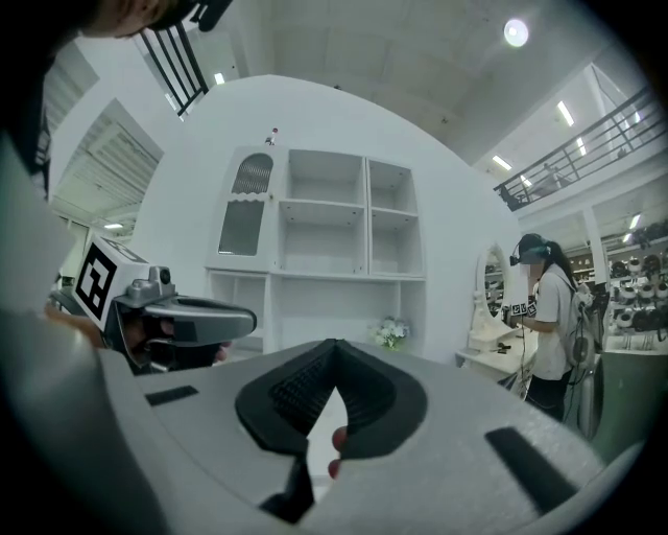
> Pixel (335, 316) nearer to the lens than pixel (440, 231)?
Yes.
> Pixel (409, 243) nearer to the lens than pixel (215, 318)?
No.
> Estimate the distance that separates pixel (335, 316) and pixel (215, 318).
Roughly 79.8cm.
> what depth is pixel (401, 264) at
Roughly 89.8cm.
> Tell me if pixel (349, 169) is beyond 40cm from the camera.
Yes.
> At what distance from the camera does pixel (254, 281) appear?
Roughly 80.8cm.
